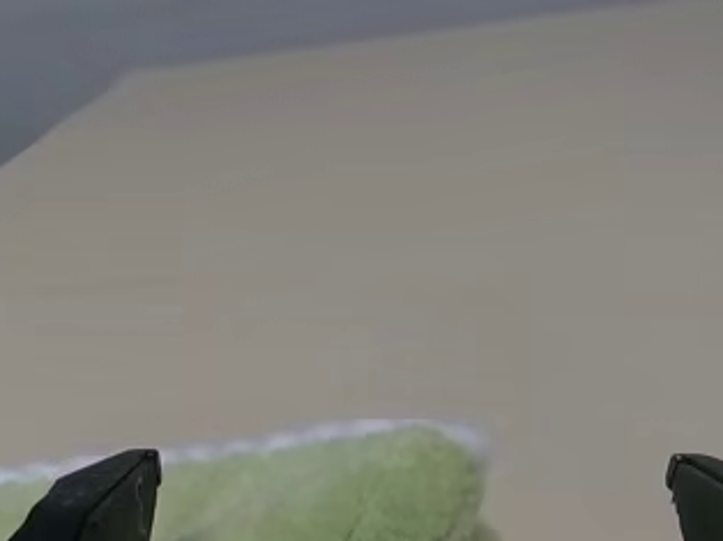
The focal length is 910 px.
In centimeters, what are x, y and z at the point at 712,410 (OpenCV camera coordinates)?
(11.1, 4.5, 28.6)

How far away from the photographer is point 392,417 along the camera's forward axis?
303mm

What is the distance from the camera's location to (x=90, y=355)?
37.3cm

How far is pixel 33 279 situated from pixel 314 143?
0.842 feet

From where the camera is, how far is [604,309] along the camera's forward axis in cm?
36.2

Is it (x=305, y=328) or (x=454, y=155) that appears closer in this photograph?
(x=305, y=328)

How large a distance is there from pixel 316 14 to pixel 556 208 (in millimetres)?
639

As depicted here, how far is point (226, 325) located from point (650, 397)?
0.178m

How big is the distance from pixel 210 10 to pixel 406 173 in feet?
1.958

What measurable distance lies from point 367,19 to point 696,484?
0.970m

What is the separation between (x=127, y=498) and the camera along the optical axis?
104 millimetres

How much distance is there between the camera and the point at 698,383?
0.990 feet

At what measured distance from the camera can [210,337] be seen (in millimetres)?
377

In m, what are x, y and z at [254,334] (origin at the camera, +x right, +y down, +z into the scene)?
(-0.045, 0.027, 0.375)

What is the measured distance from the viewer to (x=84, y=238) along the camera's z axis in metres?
0.524

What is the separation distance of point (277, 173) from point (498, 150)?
14.1 cm

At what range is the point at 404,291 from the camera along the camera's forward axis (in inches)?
15.80

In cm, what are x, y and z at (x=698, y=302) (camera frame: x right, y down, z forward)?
(13.1, 1.3, 35.8)

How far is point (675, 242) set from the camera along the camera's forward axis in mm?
415
